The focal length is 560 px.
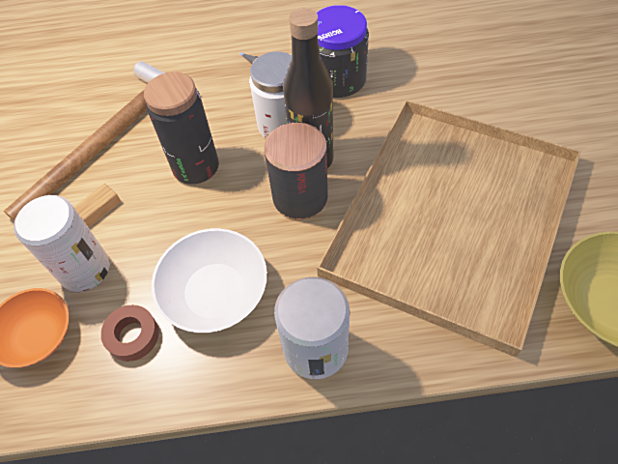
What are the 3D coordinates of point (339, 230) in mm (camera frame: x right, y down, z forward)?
(38, -2, 696)

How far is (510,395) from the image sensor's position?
1.498 metres

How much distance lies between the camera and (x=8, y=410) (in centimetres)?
61.3

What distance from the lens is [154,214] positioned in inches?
29.33

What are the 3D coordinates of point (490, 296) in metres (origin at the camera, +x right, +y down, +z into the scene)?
(0.212, 0.075, 0.658)

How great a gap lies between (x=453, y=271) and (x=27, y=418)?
51.5cm

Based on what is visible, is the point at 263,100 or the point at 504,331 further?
the point at 263,100

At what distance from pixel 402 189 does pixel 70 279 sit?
431 millimetres

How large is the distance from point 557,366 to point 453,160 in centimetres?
29.6

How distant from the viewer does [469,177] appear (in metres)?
0.749

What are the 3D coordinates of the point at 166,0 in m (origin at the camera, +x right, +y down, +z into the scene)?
(-0.255, -0.413, 0.989)

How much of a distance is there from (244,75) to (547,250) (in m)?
0.514

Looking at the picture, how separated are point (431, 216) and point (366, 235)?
0.290 ft

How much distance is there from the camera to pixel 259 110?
0.755 meters

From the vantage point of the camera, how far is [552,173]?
0.747 metres

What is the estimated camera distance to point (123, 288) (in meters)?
0.688

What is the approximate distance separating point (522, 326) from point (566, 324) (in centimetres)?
5.0

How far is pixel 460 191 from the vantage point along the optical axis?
73.8 cm

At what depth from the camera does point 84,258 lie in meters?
0.641
